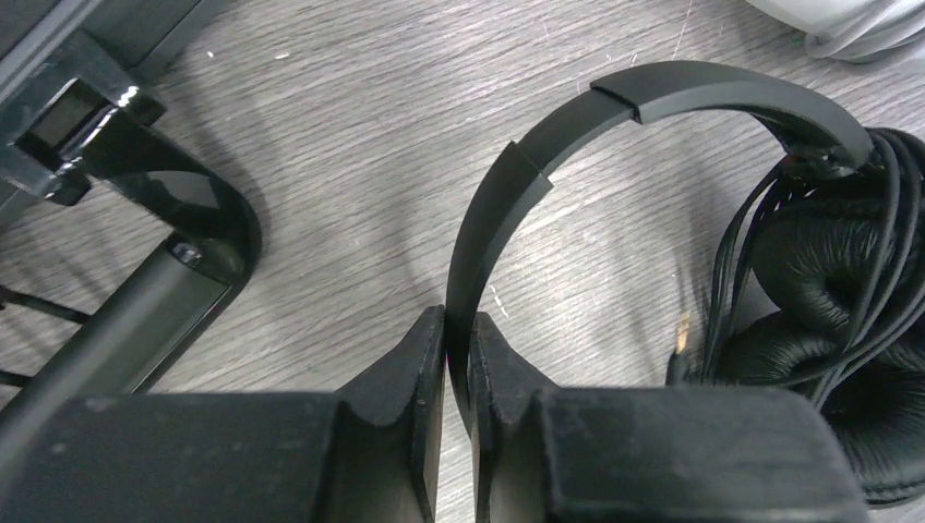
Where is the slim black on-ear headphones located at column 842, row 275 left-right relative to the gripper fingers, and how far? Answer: Right: 4.5 in
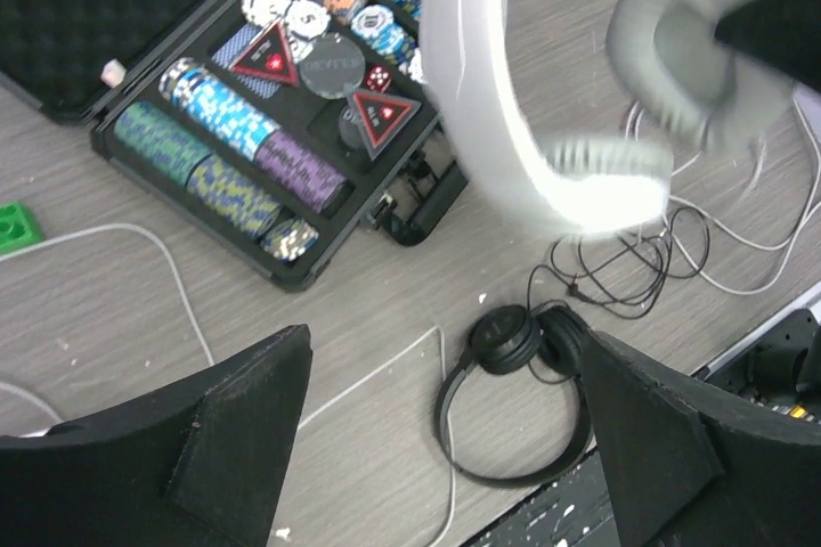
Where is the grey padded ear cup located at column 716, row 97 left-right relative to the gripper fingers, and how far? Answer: Right: 6.0 in
